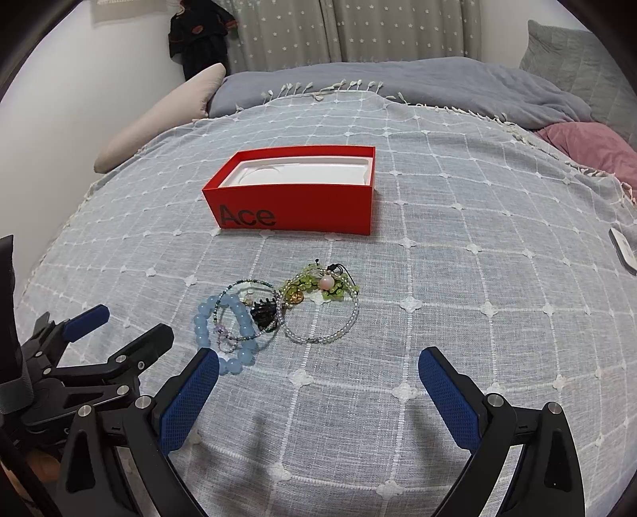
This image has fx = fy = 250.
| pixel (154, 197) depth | 0.380 metres |
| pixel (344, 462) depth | 0.125 metres |
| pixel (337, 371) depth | 0.165 metres |
